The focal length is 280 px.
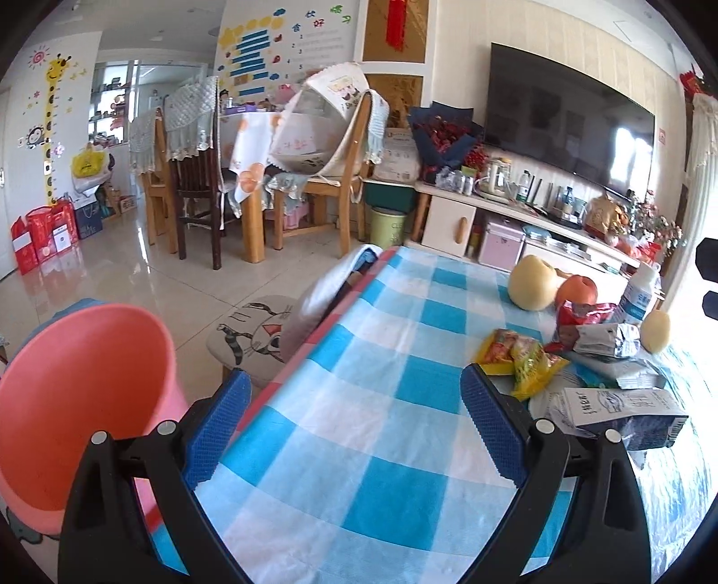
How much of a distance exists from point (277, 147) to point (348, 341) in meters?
1.263

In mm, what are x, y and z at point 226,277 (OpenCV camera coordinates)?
(-625, -77, 1240)

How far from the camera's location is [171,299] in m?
1.051

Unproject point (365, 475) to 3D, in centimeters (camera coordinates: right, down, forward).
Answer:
(0.7, 11.7, 14.9)

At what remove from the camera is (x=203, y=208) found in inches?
52.00

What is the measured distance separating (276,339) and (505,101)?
167.2 cm

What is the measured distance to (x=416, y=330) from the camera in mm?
289

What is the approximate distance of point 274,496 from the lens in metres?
0.128

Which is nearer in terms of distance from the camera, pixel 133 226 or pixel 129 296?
pixel 129 296

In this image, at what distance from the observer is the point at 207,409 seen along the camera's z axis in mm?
76

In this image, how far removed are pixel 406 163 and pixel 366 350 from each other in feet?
4.764

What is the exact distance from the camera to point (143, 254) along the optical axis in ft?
4.645

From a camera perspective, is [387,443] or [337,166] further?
[337,166]

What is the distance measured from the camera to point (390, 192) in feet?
4.859

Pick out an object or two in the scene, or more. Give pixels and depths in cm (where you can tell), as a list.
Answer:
- pink bin (81, 400)
- worktop (359, 449): 16.6 cm

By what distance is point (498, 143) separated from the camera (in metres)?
1.260

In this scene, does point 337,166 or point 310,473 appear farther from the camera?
point 337,166

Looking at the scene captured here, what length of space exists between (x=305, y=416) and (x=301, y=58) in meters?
2.268
